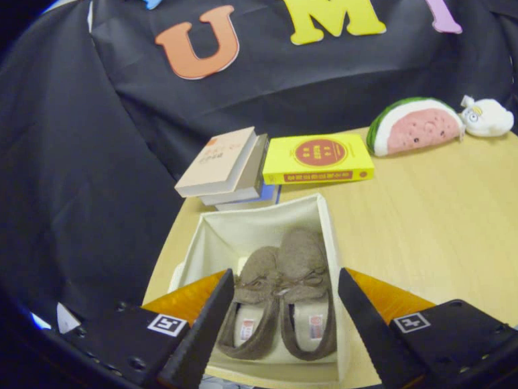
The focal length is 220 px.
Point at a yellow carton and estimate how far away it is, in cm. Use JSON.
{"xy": [322, 158], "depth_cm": 51.8}
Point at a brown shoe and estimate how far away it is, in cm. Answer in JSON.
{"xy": [307, 319], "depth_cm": 24.8}
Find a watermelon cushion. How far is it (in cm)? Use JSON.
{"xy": [417, 123], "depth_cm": 47.8}
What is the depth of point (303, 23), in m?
0.567
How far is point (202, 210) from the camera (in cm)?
55.4
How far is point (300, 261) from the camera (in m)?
0.267
